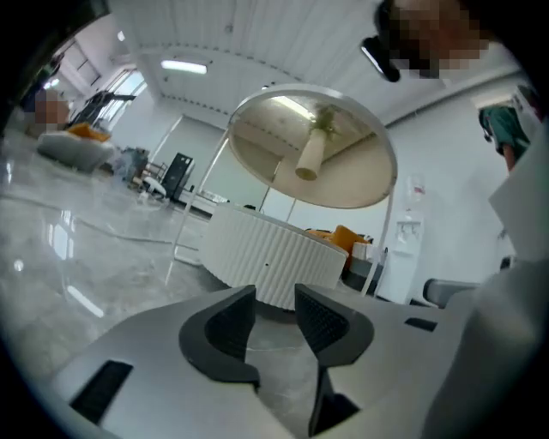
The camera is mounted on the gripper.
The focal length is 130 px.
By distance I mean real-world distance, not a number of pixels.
**Question:** What distance separates point [303, 205] from point [381, 271]?
**Answer:** 2.75 meters

**Question:** Give me the direct distance from point [270, 172] to point [202, 128].
**Answer:** 4.06 meters

**Question:** In this picture, how far from the camera is point [203, 154]?
**Answer:** 3.07 meters

